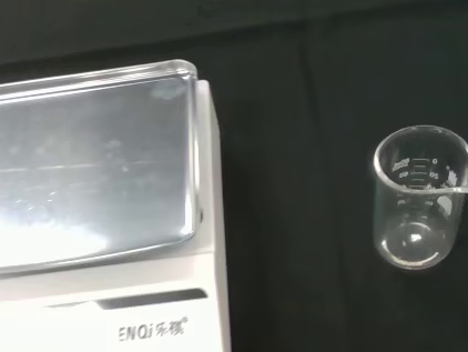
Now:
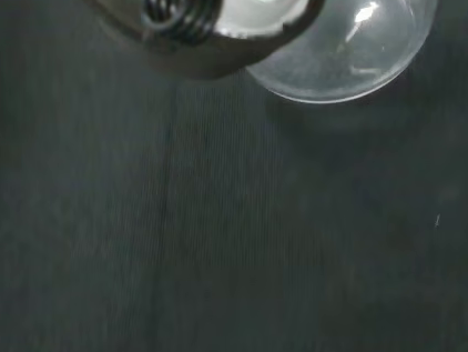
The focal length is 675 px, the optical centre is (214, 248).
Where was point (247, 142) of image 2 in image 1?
[376, 268]
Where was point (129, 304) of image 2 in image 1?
[343, 333]
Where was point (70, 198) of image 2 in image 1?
[305, 293]
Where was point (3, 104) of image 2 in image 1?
[262, 255]
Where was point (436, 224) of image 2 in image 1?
[458, 297]
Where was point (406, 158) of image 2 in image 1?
[442, 273]
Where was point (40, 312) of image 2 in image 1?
[306, 338]
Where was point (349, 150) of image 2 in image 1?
[419, 270]
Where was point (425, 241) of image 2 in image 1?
[455, 304]
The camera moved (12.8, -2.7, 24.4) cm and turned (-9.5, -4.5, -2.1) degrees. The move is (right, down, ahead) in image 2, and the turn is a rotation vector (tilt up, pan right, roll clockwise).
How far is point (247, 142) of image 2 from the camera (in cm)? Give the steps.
In image 1: (376, 268)
Lens distortion: small
Without the rotation = (376, 268) rotated by (9.5, 4.5, 2.1) degrees = (436, 162)
Disparity in x = 436 - 247 = 189 px
Pixels from centre = 436 - 214 = 222 px
Depth = (focal length * move right - pixels from centre * move ahead) / disparity = (675 * 12.8 - 222 * 24.4) / 189 = (8640 - 5416.8) / 189 = 3223.2 / 189 = 17.1 cm
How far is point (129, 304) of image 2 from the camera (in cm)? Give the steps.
In image 1: (343, 333)
Lens distortion: small
Without the rotation = (343, 333) rotated by (9.5, 4.5, 2.1) degrees = (397, 227)
Disparity in x = 397 - 129 = 268 px
Pixels from centre = 397 - 214 = 183 px
Depth = (focal length * move right - pixels from centre * move ahead) / disparity = (675 * 12.8 - 183 * 24.4) / 268 = (8640 - 4465.2) / 268 = 4174.8 / 268 = 15.6 cm
